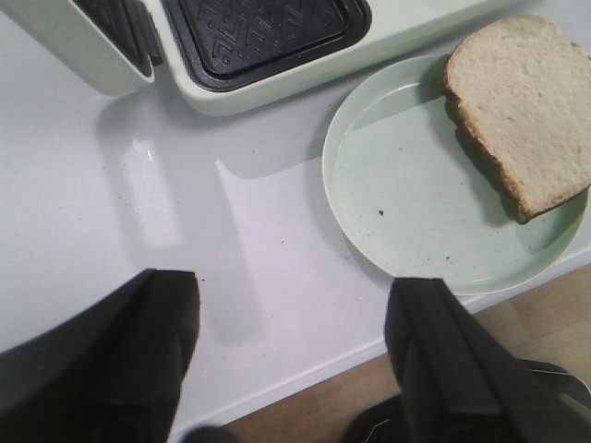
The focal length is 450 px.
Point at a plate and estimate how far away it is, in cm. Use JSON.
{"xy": [411, 200], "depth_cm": 33.5}
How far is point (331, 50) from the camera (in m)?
0.320
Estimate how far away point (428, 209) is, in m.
0.332
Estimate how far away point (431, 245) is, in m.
0.322
